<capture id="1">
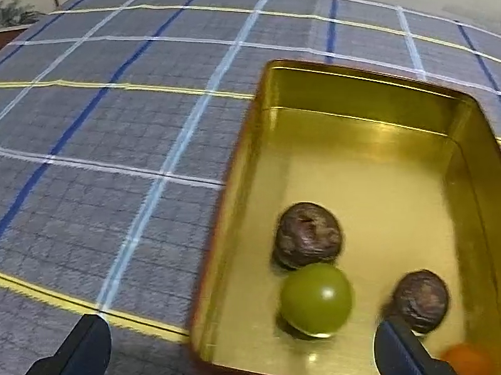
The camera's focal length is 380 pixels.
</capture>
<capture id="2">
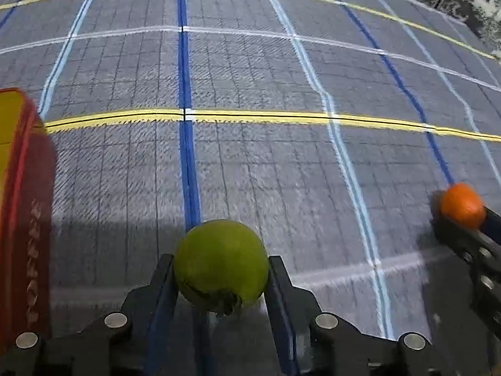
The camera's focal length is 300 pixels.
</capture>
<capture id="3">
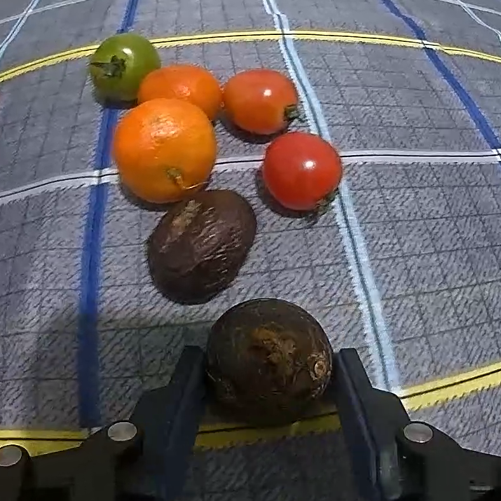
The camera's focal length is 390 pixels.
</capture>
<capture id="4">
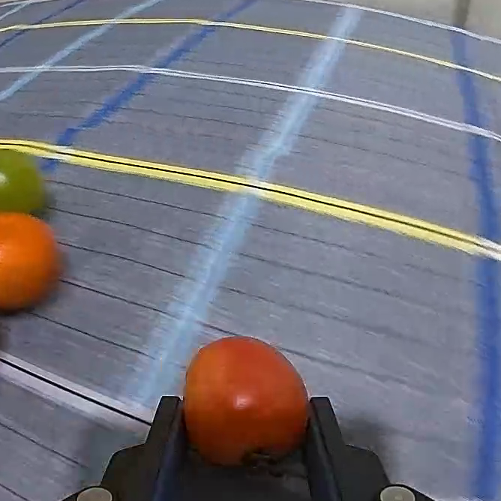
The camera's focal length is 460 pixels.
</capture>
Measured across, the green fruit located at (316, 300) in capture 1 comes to 3.6 cm.
